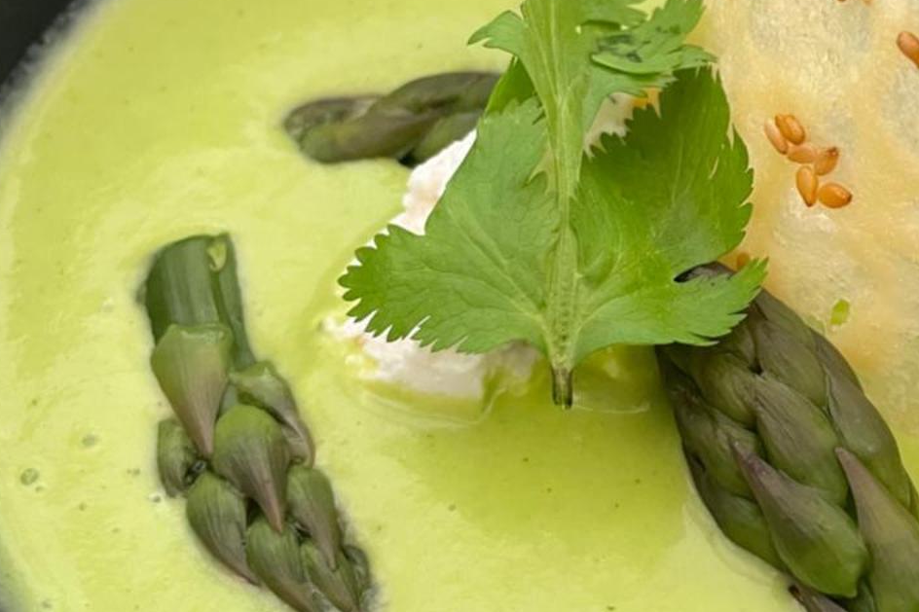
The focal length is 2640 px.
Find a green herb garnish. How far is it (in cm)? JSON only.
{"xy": [571, 194], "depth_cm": 22.5}
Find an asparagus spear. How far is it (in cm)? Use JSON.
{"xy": [842, 532], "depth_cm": 21.9}
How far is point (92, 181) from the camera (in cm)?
26.6
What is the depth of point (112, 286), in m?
0.255
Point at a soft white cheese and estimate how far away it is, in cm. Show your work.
Pixel: (449, 363)
Edge pixels: (406, 386), (612, 94)
Size in the image = √((612 - 406)² + (386 - 94)²) = 357 px
Actual size ≈ 3.2 cm
Distance from the camera = focal length · actual size / size in the image = 2640 · 3.2 / 357 = 23.7 cm
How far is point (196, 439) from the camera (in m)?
0.238
